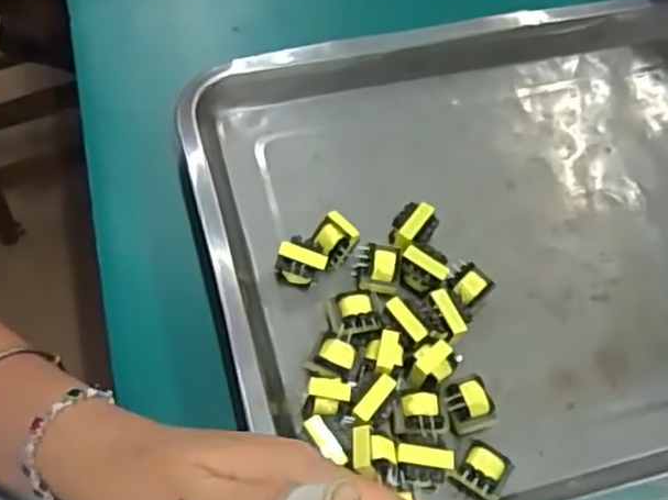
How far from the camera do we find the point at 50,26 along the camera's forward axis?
1173 mm

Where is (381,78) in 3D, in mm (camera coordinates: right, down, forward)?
(28, -103, 431)

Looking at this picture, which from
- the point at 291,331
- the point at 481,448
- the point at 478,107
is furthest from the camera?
the point at 478,107

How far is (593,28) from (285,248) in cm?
26.2

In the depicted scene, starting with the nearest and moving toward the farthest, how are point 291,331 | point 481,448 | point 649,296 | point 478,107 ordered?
point 481,448
point 291,331
point 649,296
point 478,107

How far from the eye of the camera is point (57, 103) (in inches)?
44.05

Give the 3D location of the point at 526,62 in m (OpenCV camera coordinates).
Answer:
(0.121, -0.119, 0.459)

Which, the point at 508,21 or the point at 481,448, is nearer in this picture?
the point at 481,448

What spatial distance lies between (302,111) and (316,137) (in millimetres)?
19

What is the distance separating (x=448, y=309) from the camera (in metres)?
0.351

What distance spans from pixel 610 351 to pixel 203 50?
299mm

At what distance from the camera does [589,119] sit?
17.55 inches

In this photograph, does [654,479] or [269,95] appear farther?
[269,95]

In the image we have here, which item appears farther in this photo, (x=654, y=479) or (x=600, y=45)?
(x=600, y=45)

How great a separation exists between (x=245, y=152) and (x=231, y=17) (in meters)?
0.113

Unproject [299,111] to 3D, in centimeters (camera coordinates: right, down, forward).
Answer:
(-2.0, -8.2, 42.0)

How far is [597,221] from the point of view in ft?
1.348

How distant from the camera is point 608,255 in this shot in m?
0.401

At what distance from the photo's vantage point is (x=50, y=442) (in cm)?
25.7

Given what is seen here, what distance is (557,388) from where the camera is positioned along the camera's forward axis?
358 mm

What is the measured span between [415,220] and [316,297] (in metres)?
0.066

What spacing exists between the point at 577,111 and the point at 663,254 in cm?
10.2

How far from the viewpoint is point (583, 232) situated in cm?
40.6
